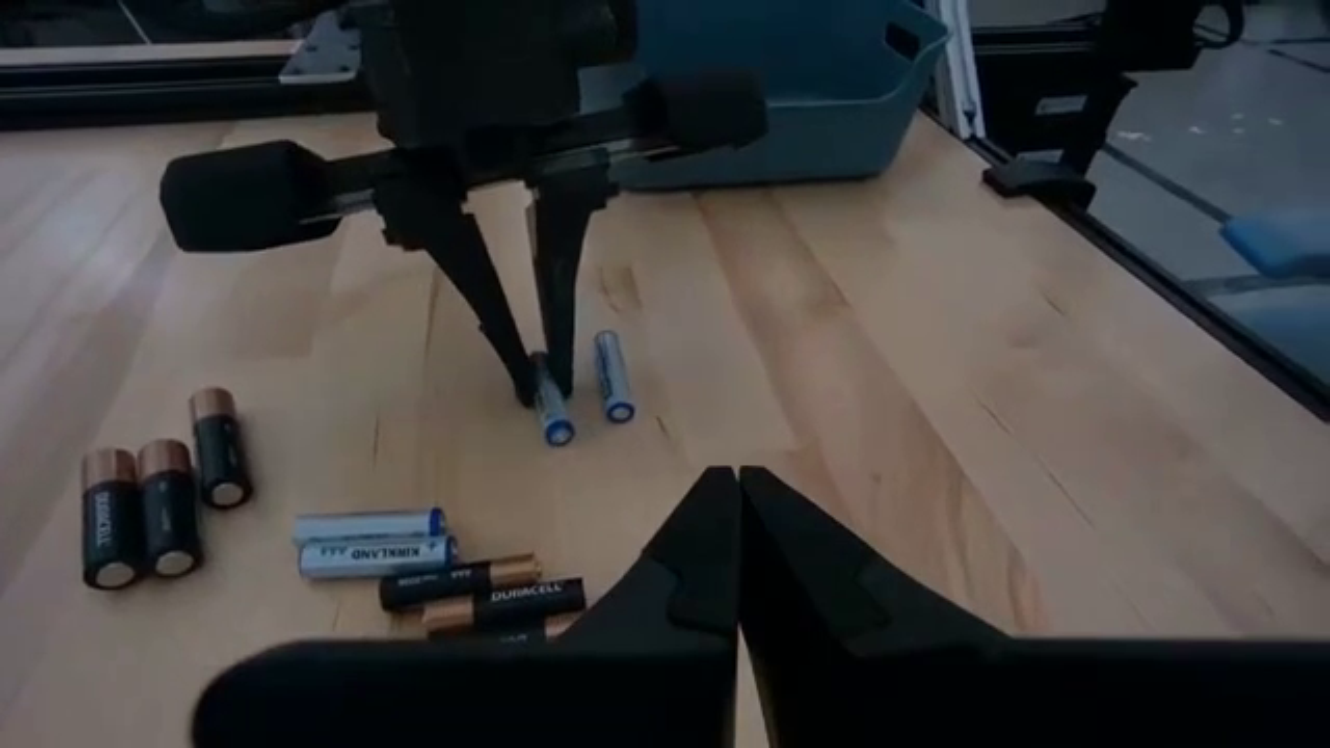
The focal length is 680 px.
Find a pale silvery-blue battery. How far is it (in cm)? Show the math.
Location: (412, 522)
Opposite edges: (293, 531), (442, 521)
Size in pixels = √((442 - 293)² + (531 - 521)²) = 149 px
Physical size ≈ 4.3 cm
Depth = focal length × physical size / size in pixels = 680 × 4.3 / 149 = 19.6 cm
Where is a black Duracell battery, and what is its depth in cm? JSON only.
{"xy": [219, 447], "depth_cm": 21.5}
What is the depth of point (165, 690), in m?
0.170
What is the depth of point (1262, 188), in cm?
226.4
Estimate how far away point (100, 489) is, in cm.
20.0
